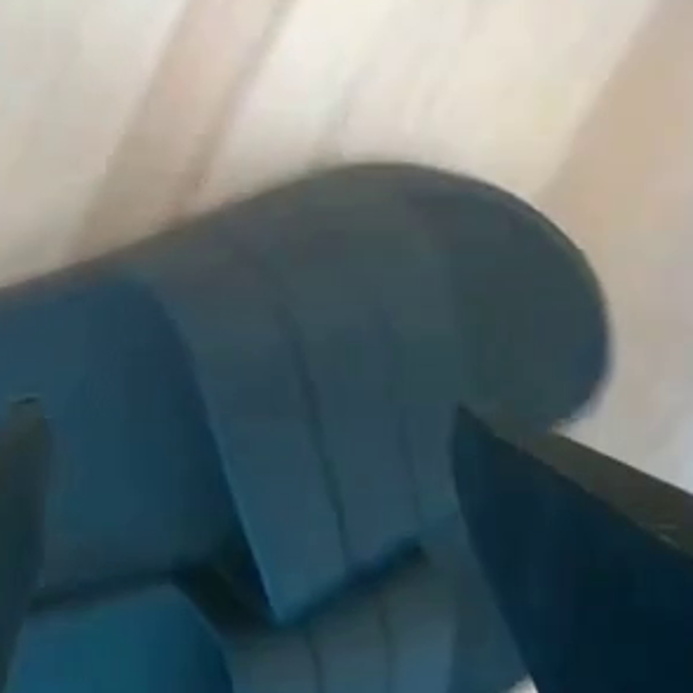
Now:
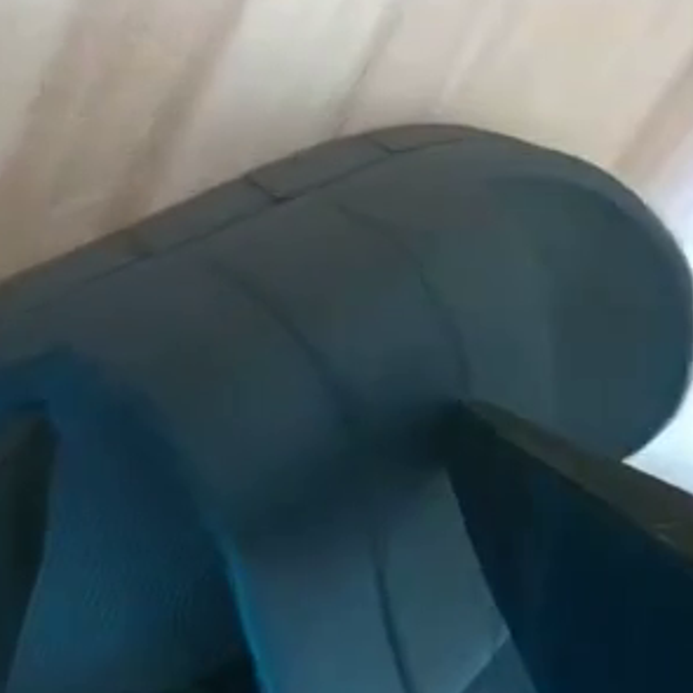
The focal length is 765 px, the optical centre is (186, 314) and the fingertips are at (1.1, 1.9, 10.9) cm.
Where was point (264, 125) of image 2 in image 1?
[269, 161]
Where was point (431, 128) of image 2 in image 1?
[383, 159]
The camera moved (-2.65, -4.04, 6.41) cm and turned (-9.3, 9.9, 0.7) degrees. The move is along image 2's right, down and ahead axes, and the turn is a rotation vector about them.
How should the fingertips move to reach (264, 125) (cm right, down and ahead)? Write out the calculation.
Same point in image 1: (269, 161)
Lens distortion: small
Corrected for the turn = (269, 161) rotated by (9.3, -9.9, -0.7) degrees = (134, 27)
Disparity in x = 134 - 264 = -130 px
Pixels from centre = 134 - 186 = -52 px
Depth = (focal length * move right - pixels from centre * move ahead) / disparity = (765 * (-2.65) - (-52) * 6.41) / (-130) = (-2027.25 - (-333.32)) / (-130) = -1693.93 / (-130) = 13.0 cm
Right of the camera = (x - centre x) * depth / focal length = (264 - 186) * 13.0 / 765 = 1.3 cm
Down from the camera = (y - centre y) * depth / focal length = (125 - 314) * 13.0 / 765 = -3.2 cm
Offset = (right, down, depth) - fingertips = (1.3, -3.2, 13.0) - (1.1, 1.9, 10.9) = (0.2, -5.1, 2.1) cm
Between the fingers? no
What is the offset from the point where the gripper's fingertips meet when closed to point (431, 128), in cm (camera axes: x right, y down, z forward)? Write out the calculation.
Same point in image 1: (383, 159)
Lens distortion: small
Corrected for the turn = (383, 159) rotated by (9.3, -9.9, -0.7) degrees = (250, 29)
Disparity in x = 250 - 431 = -181 px
Pixels from centre = 250 - 186 = 64 px
Depth = (focal length * move right - pixels from centre * move ahead) / disparity = (765 * (-2.65) - 64 * 6.41) / (-181) = (-2027.25 - 410.24) / (-181) = -2437.49 / (-181) = 13.5 cm
Right of the camera = (x - centre x) * depth / focal length = (431 - 186) * 13.5 / 765 = 4.3 cm
Down from the camera = (y - centre y) * depth / focal length = (128 - 314) * 13.5 / 765 = -3.3 cm
Offset = (right, down, depth) - fingertips = (4.3, -3.3, 13.5) - (1.1, 1.9, 10.9) = (3.2, -5.2, 2.6) cm
Between the fingers? no
